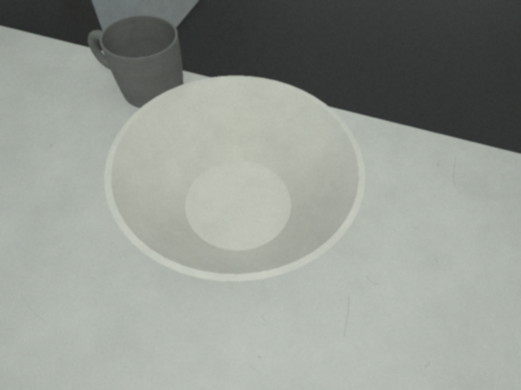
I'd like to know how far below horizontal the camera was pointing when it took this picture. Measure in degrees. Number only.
56
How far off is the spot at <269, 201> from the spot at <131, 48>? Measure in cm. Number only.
25.2
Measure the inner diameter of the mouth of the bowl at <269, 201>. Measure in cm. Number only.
19.2
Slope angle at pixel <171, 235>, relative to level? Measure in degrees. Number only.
55
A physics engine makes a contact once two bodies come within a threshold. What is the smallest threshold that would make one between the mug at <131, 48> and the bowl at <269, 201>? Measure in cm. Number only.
5.6
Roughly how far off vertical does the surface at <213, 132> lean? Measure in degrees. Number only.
35
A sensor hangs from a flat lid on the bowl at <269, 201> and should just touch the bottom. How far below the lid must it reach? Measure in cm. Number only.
6.6
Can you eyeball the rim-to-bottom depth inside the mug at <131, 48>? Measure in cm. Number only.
6.0
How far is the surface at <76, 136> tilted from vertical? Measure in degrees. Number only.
90
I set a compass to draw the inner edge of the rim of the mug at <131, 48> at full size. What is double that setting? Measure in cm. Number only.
7.5
